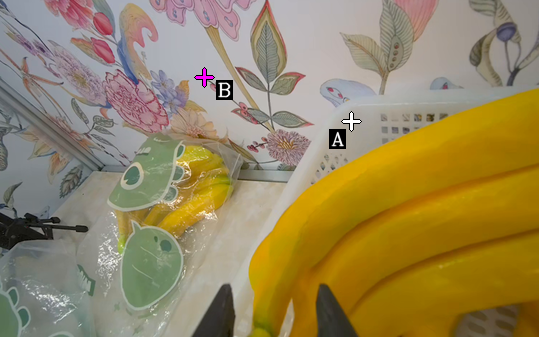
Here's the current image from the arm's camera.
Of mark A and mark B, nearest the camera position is mark A.
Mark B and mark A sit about 20.7 centimeters from each other.
